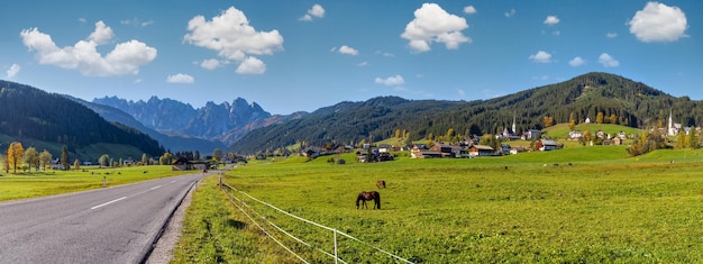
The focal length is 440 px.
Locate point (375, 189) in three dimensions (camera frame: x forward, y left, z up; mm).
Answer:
(62000, -3432, -8140)

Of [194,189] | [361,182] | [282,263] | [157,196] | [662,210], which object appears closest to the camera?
[282,263]

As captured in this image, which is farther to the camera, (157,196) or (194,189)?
(194,189)

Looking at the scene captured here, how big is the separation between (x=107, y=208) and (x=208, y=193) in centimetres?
1870

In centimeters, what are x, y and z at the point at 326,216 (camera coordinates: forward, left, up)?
(3297, 191, -637)

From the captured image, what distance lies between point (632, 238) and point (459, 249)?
9.54m

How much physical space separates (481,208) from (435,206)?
4.52 m

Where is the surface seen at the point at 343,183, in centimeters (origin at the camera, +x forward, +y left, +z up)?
(7375, 142, -873)

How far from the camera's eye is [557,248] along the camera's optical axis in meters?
19.5

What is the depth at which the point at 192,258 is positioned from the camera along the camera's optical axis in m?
17.1

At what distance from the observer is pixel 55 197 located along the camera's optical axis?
44719 mm

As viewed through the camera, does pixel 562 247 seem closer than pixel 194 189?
Yes

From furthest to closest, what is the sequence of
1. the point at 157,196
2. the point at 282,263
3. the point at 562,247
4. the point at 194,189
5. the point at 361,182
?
the point at 361,182 → the point at 194,189 → the point at 157,196 → the point at 562,247 → the point at 282,263

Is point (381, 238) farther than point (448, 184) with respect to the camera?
No

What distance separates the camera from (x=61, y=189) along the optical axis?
210ft

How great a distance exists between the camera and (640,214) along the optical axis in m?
31.2

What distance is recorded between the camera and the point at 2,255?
16109mm

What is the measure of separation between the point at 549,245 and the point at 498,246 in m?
2.54

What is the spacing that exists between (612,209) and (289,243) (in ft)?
88.1

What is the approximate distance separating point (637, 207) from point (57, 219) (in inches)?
1631

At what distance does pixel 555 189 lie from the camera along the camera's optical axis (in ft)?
176

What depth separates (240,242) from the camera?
20.9 meters

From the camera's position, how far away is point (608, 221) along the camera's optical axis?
2834 cm
